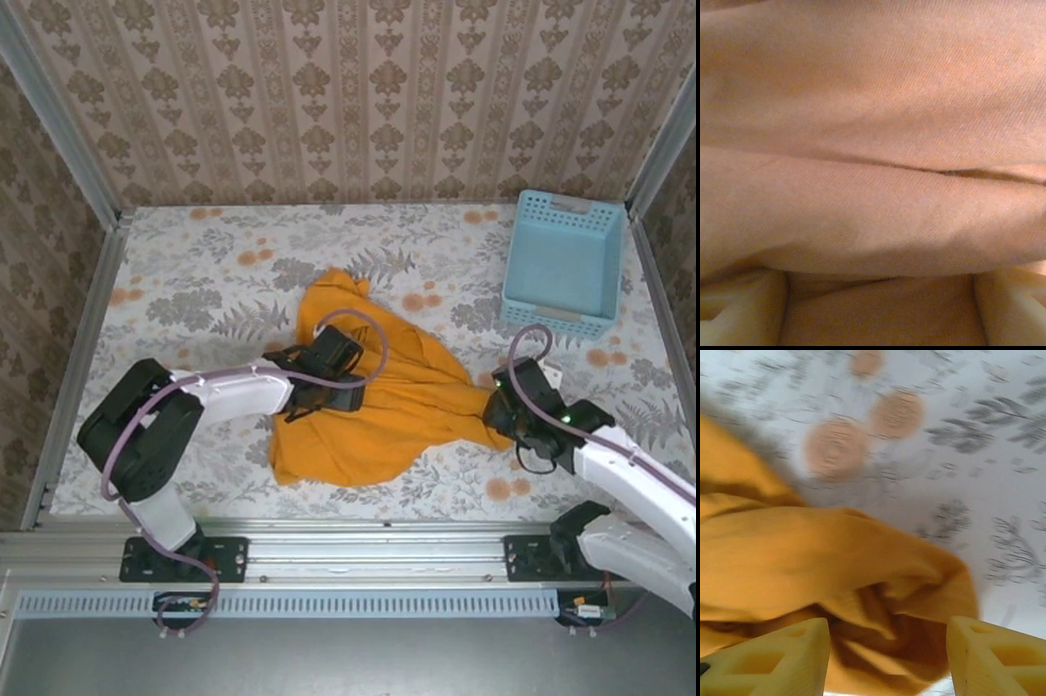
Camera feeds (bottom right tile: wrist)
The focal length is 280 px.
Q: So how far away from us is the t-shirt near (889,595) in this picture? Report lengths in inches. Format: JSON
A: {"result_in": 5.2}
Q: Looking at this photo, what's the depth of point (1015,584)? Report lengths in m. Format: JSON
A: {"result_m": 0.136}
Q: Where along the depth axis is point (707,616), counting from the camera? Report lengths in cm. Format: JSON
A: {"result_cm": 14.7}
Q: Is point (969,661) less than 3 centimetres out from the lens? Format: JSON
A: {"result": false}
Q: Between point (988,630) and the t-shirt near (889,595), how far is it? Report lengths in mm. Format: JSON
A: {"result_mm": 61}
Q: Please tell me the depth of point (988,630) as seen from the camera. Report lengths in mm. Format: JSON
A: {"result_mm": 77}
